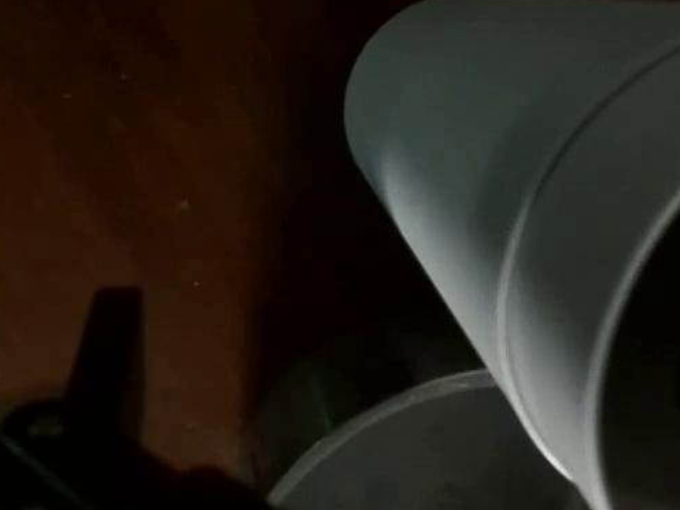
(1) For this image, is the camera closer to the surface at (x=317, y=29) or not, when compared with the surface at (x=427, y=69)?
Solution: no
(2) For this image, is the camera closer to the surface at (x=184, y=311) or not, when compared with the surface at (x=339, y=424)?
Solution: no
(3) Camera distance of the surface at (x=26, y=320) in centimetres? Just the number.
Solution: 32.2
(4) how far is it the surface at (x=184, y=311) to the surface at (x=427, y=69)
Report lengths in centimetres. Just the number.
Solution: 12.8
(5) Please tell me the depth of the surface at (x=283, y=262) as seen from the camera. Report lengths in centimetres. Just the number.
Solution: 33.5
